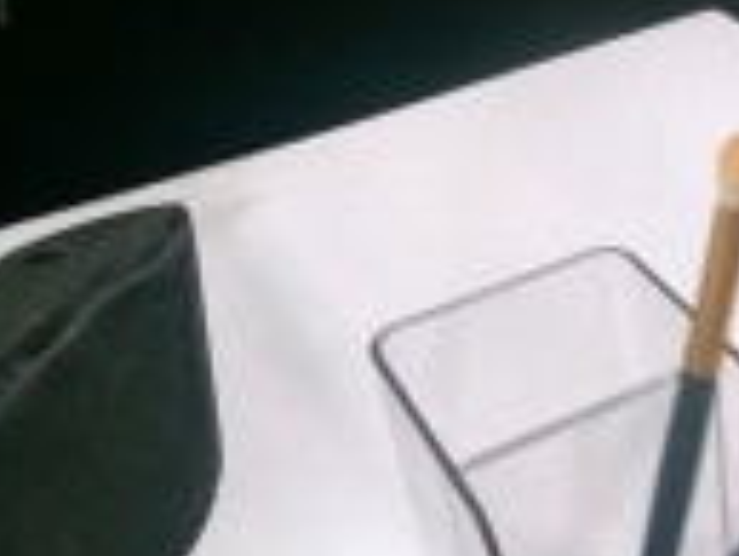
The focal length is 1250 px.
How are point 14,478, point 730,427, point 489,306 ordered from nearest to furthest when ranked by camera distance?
point 14,478, point 730,427, point 489,306

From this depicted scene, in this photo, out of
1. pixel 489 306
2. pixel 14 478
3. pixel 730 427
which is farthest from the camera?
pixel 489 306

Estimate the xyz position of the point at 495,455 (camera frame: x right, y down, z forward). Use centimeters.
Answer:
(2.4, 3.3, 23.9)

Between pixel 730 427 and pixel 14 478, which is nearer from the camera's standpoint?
pixel 14 478

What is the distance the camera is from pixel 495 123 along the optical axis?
559 millimetres

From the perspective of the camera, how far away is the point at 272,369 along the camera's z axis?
44.0 centimetres

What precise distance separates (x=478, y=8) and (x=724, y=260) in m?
0.964

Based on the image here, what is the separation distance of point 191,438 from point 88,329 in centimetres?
1.5

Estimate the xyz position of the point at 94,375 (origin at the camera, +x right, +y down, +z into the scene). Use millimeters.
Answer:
(-15, 5, 80)

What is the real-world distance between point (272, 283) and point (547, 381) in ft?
0.697

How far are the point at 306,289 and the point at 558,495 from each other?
239mm

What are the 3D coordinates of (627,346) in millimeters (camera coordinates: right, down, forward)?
(58, 16, 281)

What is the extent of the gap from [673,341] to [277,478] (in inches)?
6.55

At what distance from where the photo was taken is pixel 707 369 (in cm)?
23.9

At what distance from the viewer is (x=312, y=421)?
1.355ft

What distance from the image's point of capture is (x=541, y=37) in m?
1.205

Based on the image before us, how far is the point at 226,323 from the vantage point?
46.7 cm

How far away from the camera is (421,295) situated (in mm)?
459

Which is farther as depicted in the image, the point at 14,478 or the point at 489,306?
the point at 489,306

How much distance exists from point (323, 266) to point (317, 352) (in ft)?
0.170

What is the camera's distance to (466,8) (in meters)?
1.158

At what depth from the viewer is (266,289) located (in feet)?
1.578
